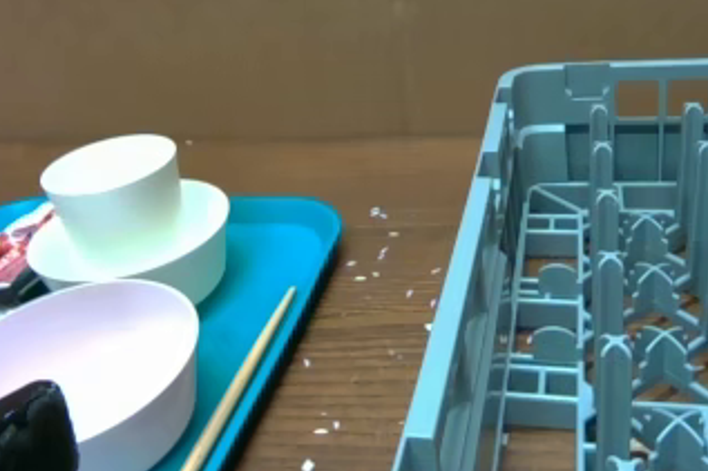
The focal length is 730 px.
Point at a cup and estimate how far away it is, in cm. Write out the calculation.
Pixel: (112, 181)
Edges: (62, 229), (178, 176)
Size in pixels = sqrt((178 - 62)**2 + (229 - 176)**2) = 128 px
Physical size ~ 6.9 cm
Distance = focal length * physical size / size in pixels = 730 * 6.9 / 128 = 39.4 cm
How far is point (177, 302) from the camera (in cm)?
35.4
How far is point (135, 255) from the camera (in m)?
0.41
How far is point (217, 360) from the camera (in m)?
0.39
